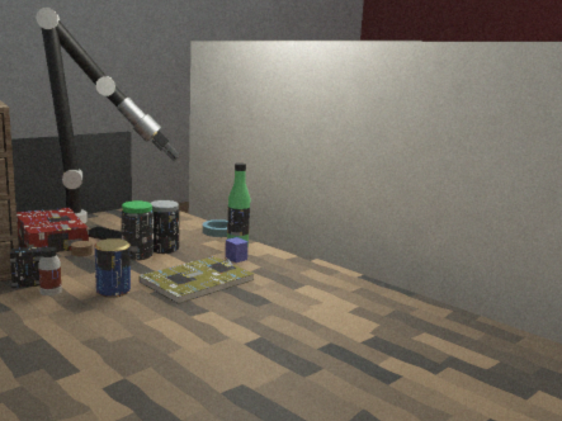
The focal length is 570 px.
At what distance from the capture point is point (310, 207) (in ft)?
5.58

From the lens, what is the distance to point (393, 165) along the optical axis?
1.48 meters

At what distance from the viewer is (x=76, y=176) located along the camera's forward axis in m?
1.63

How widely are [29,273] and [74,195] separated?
1.597 feet

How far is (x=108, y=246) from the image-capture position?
1166 millimetres

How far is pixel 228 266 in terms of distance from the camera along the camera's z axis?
1.36 metres

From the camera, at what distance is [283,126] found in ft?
5.65

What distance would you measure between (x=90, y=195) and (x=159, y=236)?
65.4cm

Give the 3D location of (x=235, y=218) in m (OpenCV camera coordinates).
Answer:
(-0.122, 0.022, 1.513)

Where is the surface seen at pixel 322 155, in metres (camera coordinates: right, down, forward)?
(0.119, -0.158, 1.637)

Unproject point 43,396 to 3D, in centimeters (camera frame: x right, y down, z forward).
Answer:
(-35.5, 27.9, 82.7)

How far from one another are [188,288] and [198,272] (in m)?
0.10

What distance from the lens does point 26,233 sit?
1.42m

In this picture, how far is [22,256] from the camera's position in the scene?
1186mm

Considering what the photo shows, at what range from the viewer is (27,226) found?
4.708 feet
